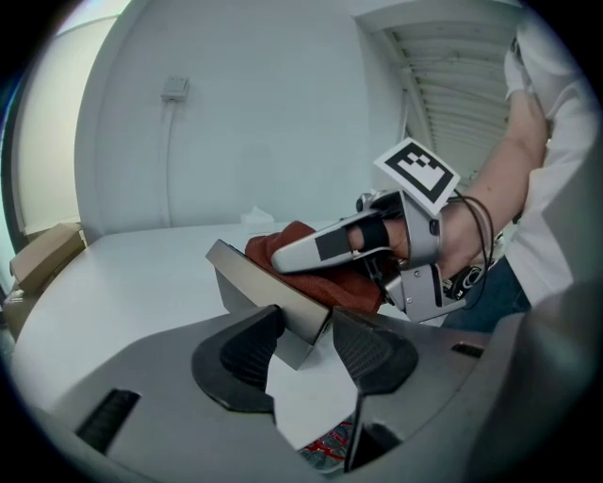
1. checking depth order, the spot at pixel 373,219 or the spot at pixel 380,335 nearer the camera?
spot at pixel 380,335
2. So which is further, the cloth at pixel 326,283 or the spot at pixel 202,189?
spot at pixel 202,189
3. depth check: the spot at pixel 224,216 beyond the spot at pixel 338,177? Return a boolean.
false
4. Please compare the spot at pixel 321,144 and the spot at pixel 261,211 and say which is nearer to the camera.
spot at pixel 261,211
5. how far is it the spot at pixel 321,144 to the cloth at pixel 326,283
Report lengths in cm.
81.0
